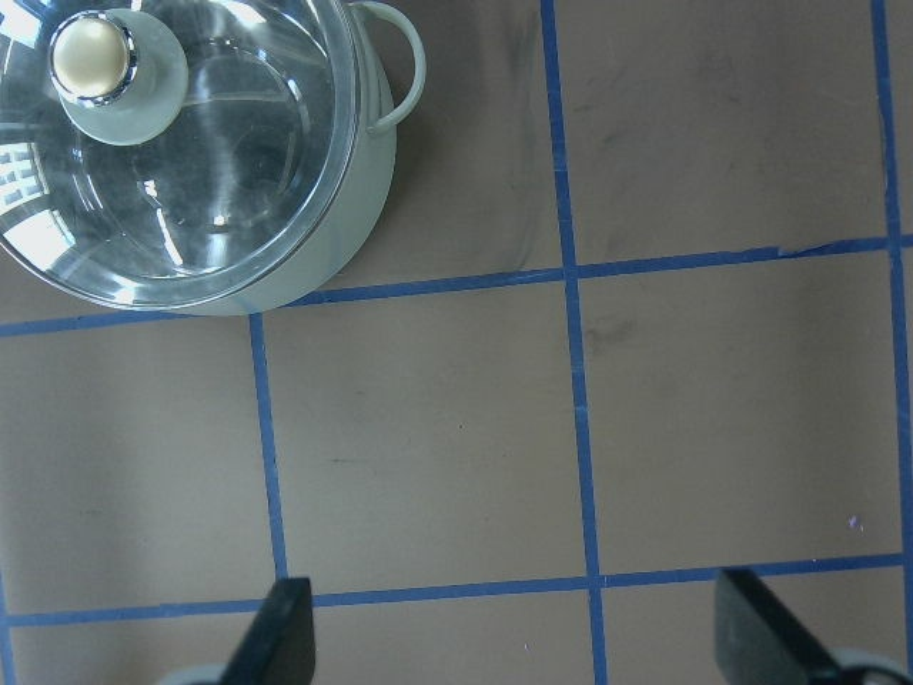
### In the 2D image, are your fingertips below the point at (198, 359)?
Yes.

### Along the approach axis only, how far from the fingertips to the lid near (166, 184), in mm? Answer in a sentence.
The gripper's remaining advance to be level with the lid near (166, 184) is 300 millimetres.

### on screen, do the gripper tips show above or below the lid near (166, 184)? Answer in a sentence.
The gripper tips appear below the lid near (166, 184) in the camera image.

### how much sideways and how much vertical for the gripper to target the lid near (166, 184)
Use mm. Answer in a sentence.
Lining up the fingers on the lid near (166, 184) means moving them 212 millimetres to the left and 138 millimetres up.

